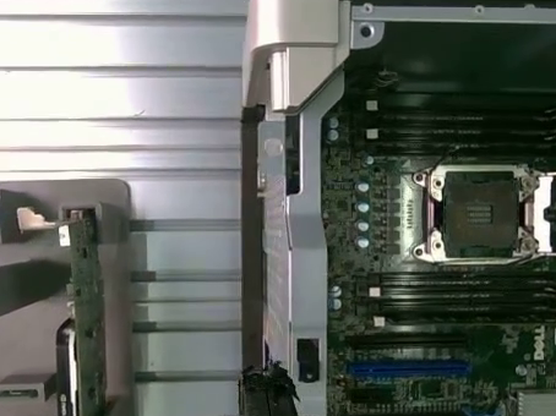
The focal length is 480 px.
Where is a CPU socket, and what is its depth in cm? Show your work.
Pixel: (478, 206)
Opposite edges: (425, 214), (532, 214)
Apparent size = 532 - 425 = 107 px
True size ≈ 8.1 cm
Depth = focal length · true size / apparent size = 480 · 8.1 / 107 = 36.3 cm
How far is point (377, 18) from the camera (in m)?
0.211
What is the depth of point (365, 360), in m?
0.366
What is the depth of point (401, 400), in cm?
36.9
